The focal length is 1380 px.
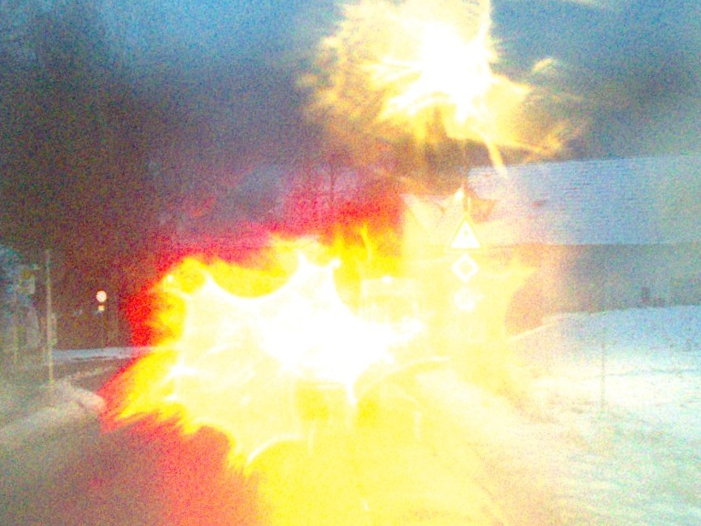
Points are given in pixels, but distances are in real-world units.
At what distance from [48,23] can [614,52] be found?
74.3 ft

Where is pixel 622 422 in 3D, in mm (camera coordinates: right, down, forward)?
(3711, 2072, 18798)

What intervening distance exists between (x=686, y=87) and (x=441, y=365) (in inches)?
743

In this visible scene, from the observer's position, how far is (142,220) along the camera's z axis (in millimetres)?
62246

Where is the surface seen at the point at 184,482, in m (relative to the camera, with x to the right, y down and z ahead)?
(-1.58, 2.00, 13.08)

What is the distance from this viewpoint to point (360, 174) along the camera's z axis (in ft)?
88.4

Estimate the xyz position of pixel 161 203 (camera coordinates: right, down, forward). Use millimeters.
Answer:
(-8623, -2583, 63095)

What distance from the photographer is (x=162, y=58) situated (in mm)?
61579

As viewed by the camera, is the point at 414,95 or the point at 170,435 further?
the point at 414,95

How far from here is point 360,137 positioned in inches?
1062

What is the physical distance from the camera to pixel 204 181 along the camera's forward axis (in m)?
59.9

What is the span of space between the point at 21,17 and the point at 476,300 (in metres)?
10.7

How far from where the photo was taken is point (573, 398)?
22.6 metres

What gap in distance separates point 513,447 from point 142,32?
46965 mm

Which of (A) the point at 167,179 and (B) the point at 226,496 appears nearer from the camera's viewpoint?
(B) the point at 226,496

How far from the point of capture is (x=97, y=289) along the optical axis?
5908cm

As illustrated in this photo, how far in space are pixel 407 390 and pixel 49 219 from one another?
9.91 meters

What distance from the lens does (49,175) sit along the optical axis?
27.2 meters

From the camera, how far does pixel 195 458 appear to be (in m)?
15.4

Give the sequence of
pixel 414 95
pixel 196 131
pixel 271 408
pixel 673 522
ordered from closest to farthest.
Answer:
1. pixel 673 522
2. pixel 271 408
3. pixel 414 95
4. pixel 196 131

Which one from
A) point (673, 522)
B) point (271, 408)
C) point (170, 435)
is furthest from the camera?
point (271, 408)

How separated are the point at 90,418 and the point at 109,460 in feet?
28.5

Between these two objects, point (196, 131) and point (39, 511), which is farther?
point (196, 131)
